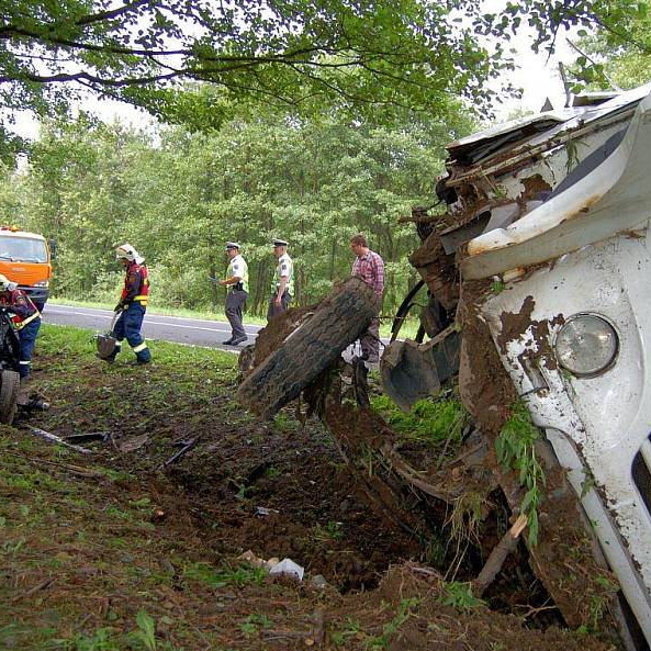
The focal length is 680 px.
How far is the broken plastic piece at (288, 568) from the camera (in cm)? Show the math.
Edge pixels: (269, 567), (304, 575)
True size ~ 16.5 cm
Size in the image = sqrt((304 - 269)**2 + (575 - 567)**2) = 36 px
Distance from the camera = focal length * true size / size in the image = 680 * 16.5 / 36 = 311.7 cm
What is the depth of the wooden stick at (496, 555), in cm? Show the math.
Edge pixels: (526, 515), (474, 593)
True size ~ 33.5 cm
Size in the image = sqrt((526 - 474)**2 + (593 - 515)**2) = 94 px
Distance from the camera = focal length * true size / size in the image = 680 * 33.5 / 94 = 242.3 cm
